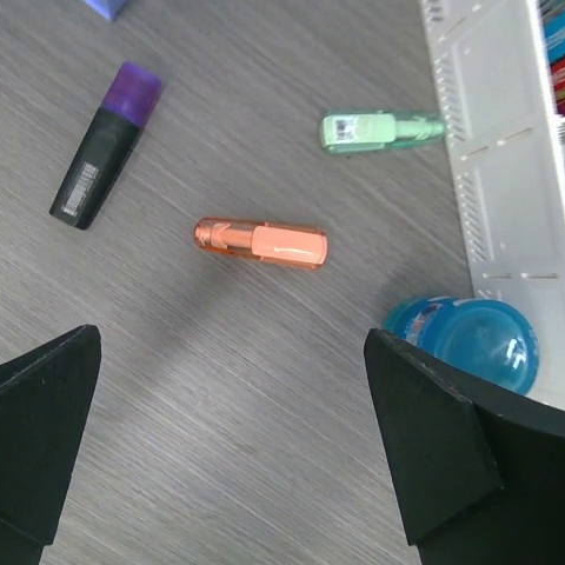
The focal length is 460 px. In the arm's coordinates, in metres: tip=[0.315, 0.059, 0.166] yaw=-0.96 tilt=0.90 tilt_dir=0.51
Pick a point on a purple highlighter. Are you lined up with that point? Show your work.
Purple highlighter: at (114, 130)
Going straight down, the gripper lands at: (204, 313)
Offset right in the picture ≈ -0.057 m
Offset up in the picture ≈ 0.111 m
Picture right, in the arm's axes = (cos(yaw), sin(yaw)) = (cos(-0.96), sin(-0.96)) = (0.574, -0.819)
Picture up, in the arm's axes = (-sin(yaw), cos(yaw)) = (0.819, 0.574)
Move = offset right × picture right + offset up × picture up = -0.057 × (0.574, -0.819) + 0.111 × (0.819, 0.574) = (0.058, 0.110) m
Target = tip + move = (0.315, 0.059) + (0.058, 0.110) = (0.373, 0.169) m
Distance to move = √(0.058² + 0.110²) = 0.124 m
Lined up (within 0.02 m)? 0.124 ≥ 0.02, so no
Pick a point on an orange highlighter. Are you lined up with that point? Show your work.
Orange highlighter: at (296, 246)
Going straight down, the gripper lands at: (204, 313)
Offset right in the picture ≈ 0.056 m
Offset up in the picture ≈ 0.043 m
Picture right, in the arm's axes = (cos(yaw), sin(yaw)) = (cos(-0.96), sin(-0.96)) = (0.574, -0.819)
Picture up, in the arm's axes = (-sin(yaw), cos(yaw)) = (0.819, 0.574)
Move = offset right × picture right + offset up × picture up = 0.056 × (0.574, -0.819) + 0.043 × (0.819, 0.574) = (0.067, -0.021) m
Target = tip + move = (0.315, 0.059) + (0.067, -0.021) = (0.382, 0.038) m
Distance to move = √(0.067² + (-0.021)²) = 0.070 m
Lined up (within 0.02 m)? 0.070 ≥ 0.02, so no
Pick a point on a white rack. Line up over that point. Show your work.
White rack: at (486, 44)
Going straight down, the gripper lands at: (204, 313)
Offset right in the picture ≈ 0.157 m
Offset up in the picture ≈ 0.158 m
Picture right, in the arm's axes = (cos(yaw), sin(yaw)) = (cos(-0.96), sin(-0.96)) = (0.574, -0.819)
Picture up, in the arm's axes = (-sin(yaw), cos(yaw)) = (0.819, 0.574)
Move = offset right × picture right + offset up × picture up = 0.157 × (0.574, -0.819) + 0.158 × (0.819, 0.574) = (0.220, -0.038) m
Target = tip + move = (0.315, 0.059) + (0.220, -0.038) = (0.535, 0.021) m
Distance to move = √(0.220² + (-0.038)²) = 0.223 m
Lined up to begin with (within 0.02 m)? 0.223 ≥ 0.02, so no
